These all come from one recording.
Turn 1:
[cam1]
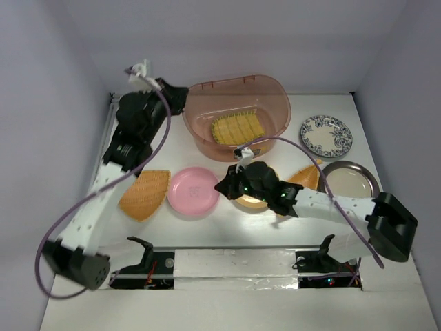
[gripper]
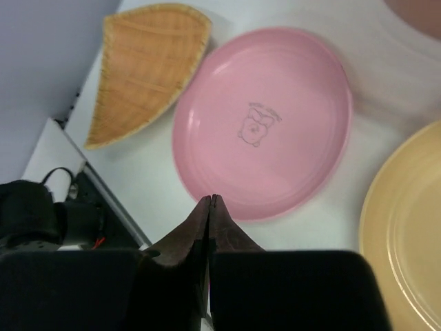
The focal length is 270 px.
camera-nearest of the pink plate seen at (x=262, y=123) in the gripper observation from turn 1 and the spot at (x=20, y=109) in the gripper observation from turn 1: pink plate seen at (x=262, y=123) in the gripper observation from turn 1
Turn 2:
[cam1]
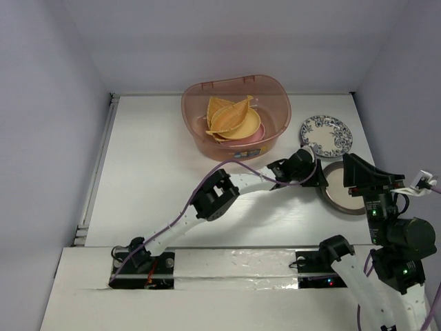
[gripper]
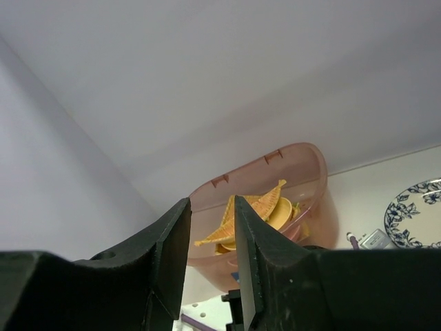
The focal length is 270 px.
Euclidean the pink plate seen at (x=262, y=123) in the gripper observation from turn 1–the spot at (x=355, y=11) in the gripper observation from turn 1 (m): 0.14
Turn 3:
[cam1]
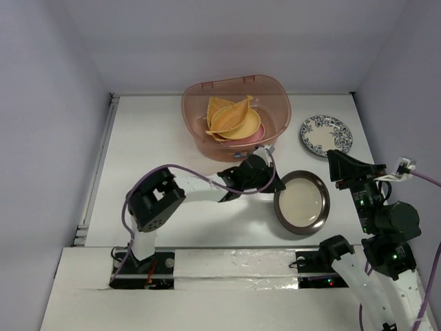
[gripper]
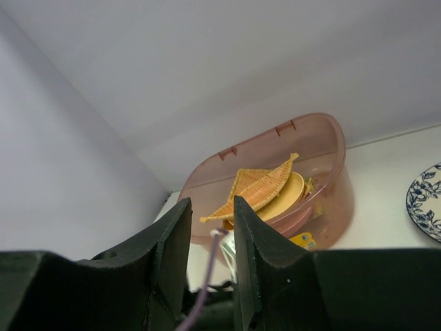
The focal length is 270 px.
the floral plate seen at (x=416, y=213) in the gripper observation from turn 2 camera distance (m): 0.52
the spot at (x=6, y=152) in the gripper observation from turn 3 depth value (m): 0.76
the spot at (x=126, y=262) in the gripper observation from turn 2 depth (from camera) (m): 0.06
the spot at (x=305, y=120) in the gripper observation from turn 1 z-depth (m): 0.26
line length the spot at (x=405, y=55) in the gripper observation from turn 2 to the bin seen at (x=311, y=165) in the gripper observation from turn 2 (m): 0.32
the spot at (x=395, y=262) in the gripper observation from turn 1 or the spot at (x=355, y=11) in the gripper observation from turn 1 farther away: spot at (x=355, y=11) in the gripper observation from turn 1
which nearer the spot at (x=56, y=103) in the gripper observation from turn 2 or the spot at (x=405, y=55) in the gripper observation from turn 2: spot at (x=405, y=55) in the gripper observation from turn 2
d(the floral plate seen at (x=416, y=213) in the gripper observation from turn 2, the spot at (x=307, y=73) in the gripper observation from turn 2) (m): 0.39
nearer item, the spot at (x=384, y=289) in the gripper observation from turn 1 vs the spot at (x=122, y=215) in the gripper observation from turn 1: spot at (x=384, y=289) in the gripper observation from turn 1
